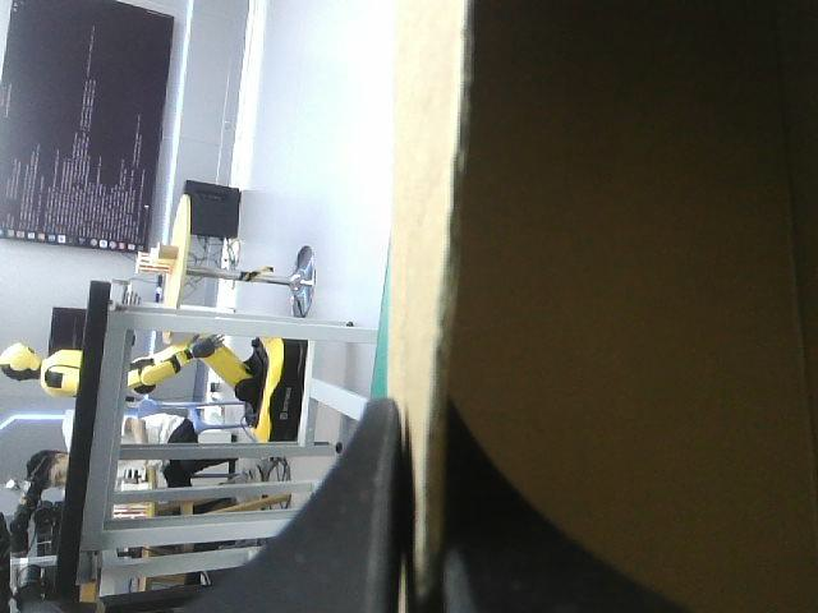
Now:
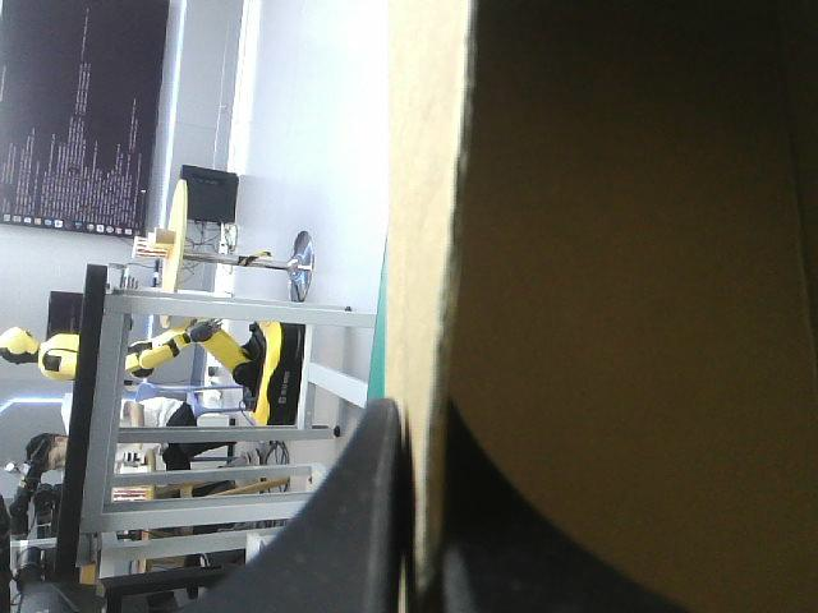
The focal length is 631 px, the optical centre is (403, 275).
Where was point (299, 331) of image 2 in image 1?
[301, 347]
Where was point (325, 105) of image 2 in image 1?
[327, 121]
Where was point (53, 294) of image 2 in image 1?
[55, 310]
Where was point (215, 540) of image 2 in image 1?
[216, 558]
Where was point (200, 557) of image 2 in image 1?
[200, 575]
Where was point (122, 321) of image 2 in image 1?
[124, 337]
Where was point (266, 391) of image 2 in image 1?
[268, 407]
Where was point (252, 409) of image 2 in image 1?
[253, 425]
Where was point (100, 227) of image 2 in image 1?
[103, 243]
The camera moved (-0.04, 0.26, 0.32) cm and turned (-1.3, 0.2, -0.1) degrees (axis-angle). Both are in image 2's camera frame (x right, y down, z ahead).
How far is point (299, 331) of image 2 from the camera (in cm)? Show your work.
Same point in image 1: (301, 347)
Lens distortion: small
Corrected for the turn = (301, 347) rotated by (1.3, -0.2, 0.1) degrees = (299, 332)
Disparity in y = 332 - 331 = 1 px, too small to triangulate
Estimated depth ~ 332.6 cm
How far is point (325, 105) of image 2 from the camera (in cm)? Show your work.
Same point in image 1: (327, 121)
Lens distortion: small
Corrected for the turn = (327, 121) rotated by (1.3, -0.2, 0.1) degrees = (325, 106)
Disparity in y = 106 - 105 = 1 px, too small to triangulate
Estimated depth ~ 350.3 cm
